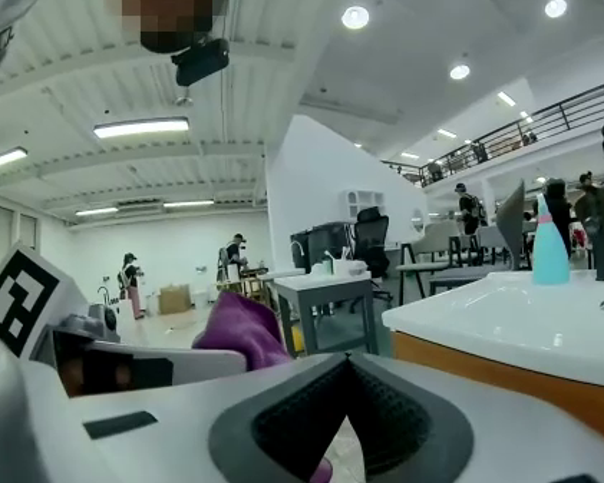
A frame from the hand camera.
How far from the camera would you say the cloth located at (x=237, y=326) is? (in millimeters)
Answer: About 155 mm.
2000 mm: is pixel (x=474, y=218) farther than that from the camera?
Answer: Yes.
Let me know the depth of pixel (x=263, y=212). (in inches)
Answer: About 221.7 in.
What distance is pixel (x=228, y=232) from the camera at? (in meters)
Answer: About 5.618 m.
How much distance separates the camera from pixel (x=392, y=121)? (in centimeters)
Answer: About 673.7 cm.
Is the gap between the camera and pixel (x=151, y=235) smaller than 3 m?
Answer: No.
